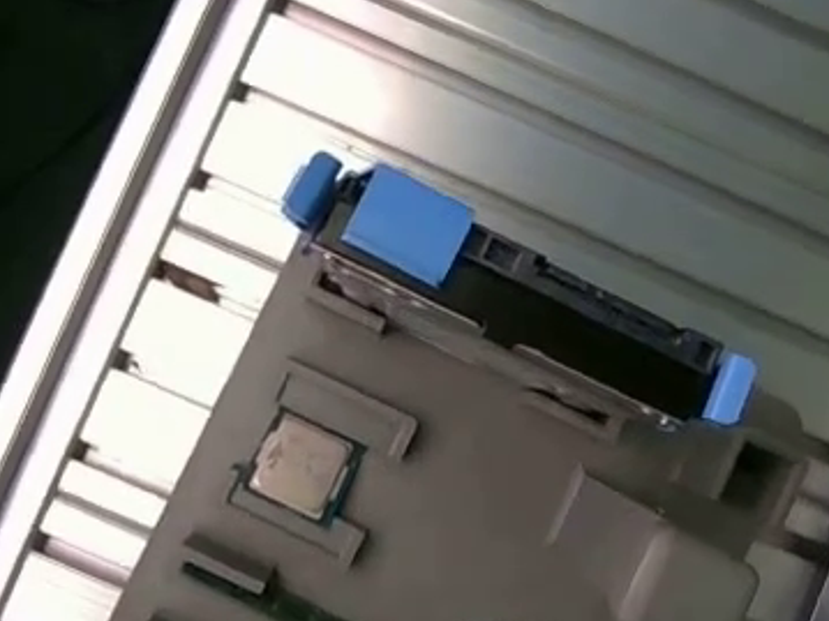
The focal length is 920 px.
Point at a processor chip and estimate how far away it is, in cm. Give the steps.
Position in the image: (303, 458)
Edge pixels: (261, 448), (341, 484)
Span in the image = √((341 − 261)² + (484 − 448)²) = 88 px
True span ≈ 3.4 cm
Distance = focal length × true span / span in the image = 920 × 3.4 / 88 = 35.5 cm
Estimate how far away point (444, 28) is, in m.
0.379
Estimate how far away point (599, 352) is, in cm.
21.9
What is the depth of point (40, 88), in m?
1.177
